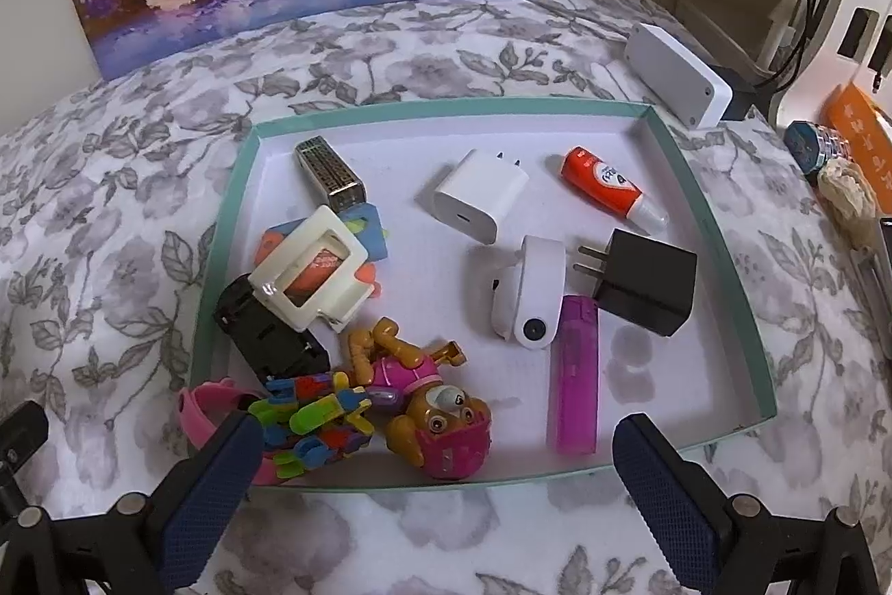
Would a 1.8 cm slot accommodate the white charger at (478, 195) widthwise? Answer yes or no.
no

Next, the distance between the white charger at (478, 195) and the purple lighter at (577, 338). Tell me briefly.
Approximately 9.0 cm.

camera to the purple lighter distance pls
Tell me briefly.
Its depth is about 19.7 cm.

